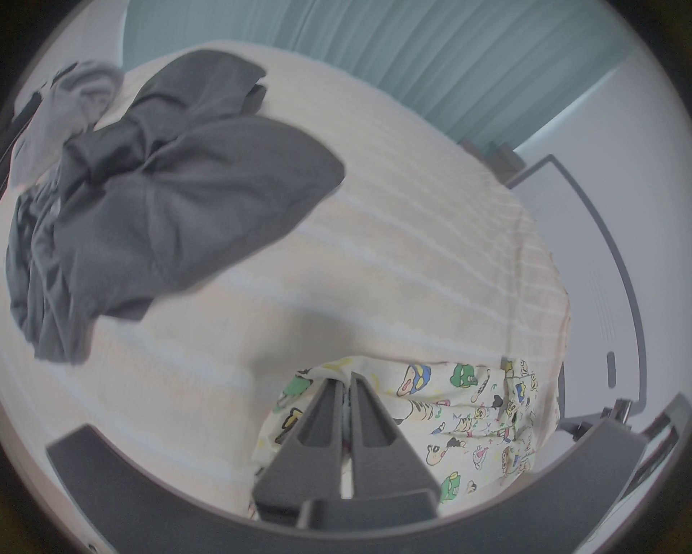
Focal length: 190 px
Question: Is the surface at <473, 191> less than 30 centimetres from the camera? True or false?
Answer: false

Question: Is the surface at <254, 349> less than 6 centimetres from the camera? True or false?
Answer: false

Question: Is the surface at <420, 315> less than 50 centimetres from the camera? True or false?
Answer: true

